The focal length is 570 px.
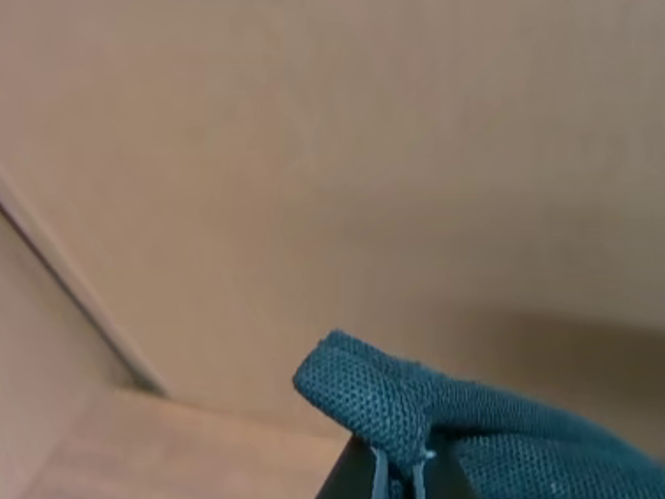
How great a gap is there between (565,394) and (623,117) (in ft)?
0.860

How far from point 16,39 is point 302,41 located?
185 mm

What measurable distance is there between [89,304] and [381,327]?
0.322 metres

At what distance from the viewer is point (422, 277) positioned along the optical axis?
39.2cm

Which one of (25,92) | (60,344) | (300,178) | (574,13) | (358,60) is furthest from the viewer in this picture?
(60,344)

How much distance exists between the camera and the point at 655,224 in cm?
29.6

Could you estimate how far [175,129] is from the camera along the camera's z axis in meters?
0.368

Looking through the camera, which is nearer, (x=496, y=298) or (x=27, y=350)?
(x=496, y=298)

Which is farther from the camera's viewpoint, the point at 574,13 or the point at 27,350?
the point at 27,350

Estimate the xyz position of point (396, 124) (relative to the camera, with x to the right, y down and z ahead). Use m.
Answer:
(0.035, -0.067, 0.307)

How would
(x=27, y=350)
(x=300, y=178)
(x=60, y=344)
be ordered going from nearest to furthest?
(x=300, y=178) < (x=27, y=350) < (x=60, y=344)

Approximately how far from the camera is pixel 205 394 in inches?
26.63

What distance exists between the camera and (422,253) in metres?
0.373

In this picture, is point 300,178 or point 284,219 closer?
point 300,178

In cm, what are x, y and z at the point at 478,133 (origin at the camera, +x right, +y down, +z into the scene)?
(7.7, -6.1, 29.2)

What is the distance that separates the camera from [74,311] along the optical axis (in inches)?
26.17

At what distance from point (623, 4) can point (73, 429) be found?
0.705 m

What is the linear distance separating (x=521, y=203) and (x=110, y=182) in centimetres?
29.1

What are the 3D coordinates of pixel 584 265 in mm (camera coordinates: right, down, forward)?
(154, 10, 335)

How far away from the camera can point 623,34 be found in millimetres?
230

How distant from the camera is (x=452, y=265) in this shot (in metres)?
0.372

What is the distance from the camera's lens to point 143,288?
21.13 inches

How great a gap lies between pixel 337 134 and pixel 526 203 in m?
0.114
